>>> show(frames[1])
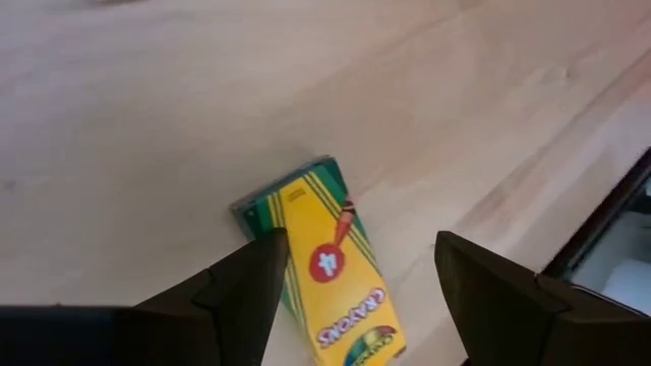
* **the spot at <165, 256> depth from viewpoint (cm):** 10.5
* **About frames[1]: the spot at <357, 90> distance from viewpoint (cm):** 13.1
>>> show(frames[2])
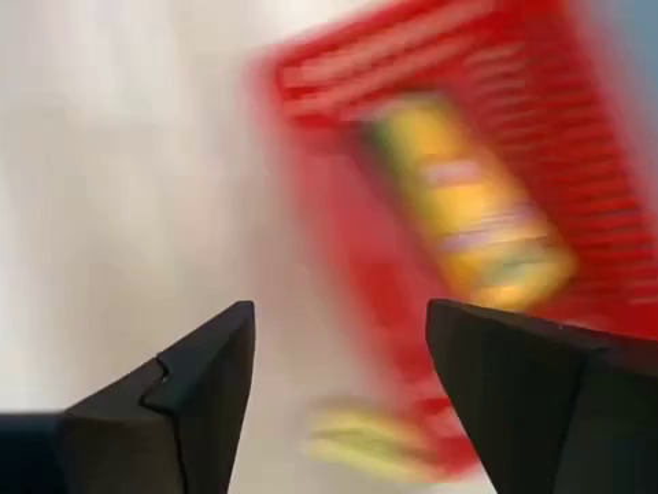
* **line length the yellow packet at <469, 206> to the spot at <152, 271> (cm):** 13.9
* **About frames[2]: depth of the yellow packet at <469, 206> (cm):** 18.4
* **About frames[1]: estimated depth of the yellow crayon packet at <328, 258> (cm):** 12.5
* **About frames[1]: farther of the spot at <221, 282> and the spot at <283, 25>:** spot at <283, 25>
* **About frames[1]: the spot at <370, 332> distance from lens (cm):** 14.4
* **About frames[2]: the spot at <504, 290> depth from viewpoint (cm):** 18.4
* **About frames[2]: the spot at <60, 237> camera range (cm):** 19.3
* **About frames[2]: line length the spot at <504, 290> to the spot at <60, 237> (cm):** 19.2
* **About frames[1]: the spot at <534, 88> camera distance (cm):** 19.4
